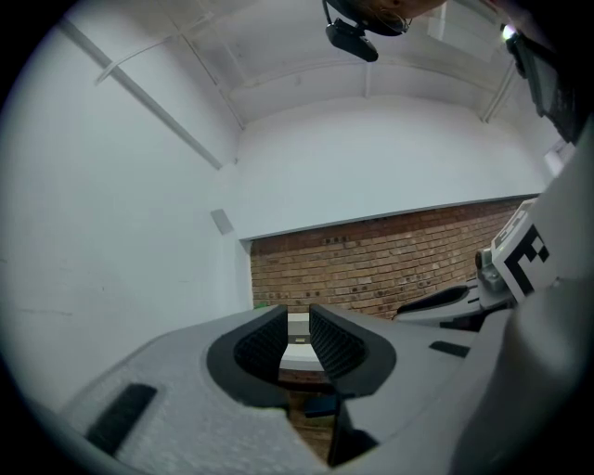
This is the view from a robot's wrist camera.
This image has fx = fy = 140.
Judge whether the point at <344, 265> lies more than 83 centimetres away from the camera. -> yep
From this vantage point, how far off is the point at <271, 218> (centimeters)? Reply in plain English. -> 115.0 centimetres from the camera.
distance camera the point at <321, 173>
In centimeters, please. Reply in plain English. -> Roughly 112.9 centimetres.
Measure the straight-line distance from the point at <271, 218> to the point at <344, 265>. In centimeters, please. Reply in plain English. -> About 70.8 centimetres, straight-line.
